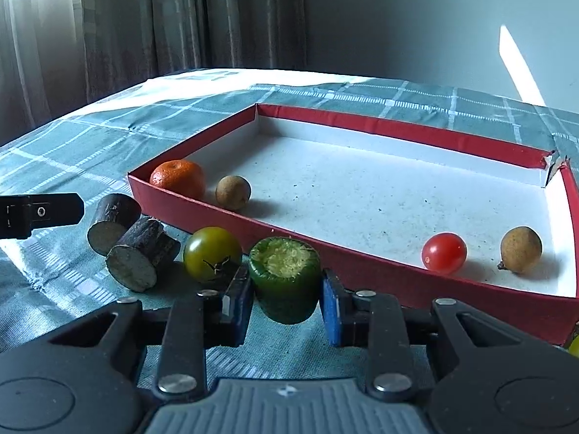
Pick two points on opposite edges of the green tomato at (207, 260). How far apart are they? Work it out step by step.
Physical span ≈ 3.3 cm
Opposite edges: (196, 279), (227, 231)
Span in the image = sqrt((227 - 196)^2 + (279 - 231)^2) = 57 px
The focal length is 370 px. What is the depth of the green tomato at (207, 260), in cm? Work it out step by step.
Distance from the camera = focal length * physical span / span in the image = 370 * 3.3 / 57 = 21.4 cm
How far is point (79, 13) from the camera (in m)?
0.752
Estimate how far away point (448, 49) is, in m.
1.011
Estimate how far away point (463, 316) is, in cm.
7.8
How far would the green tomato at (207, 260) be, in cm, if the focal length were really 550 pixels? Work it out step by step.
Distance from the camera = focal length * physical span / span in the image = 550 * 3.3 / 57 = 31.8 cm
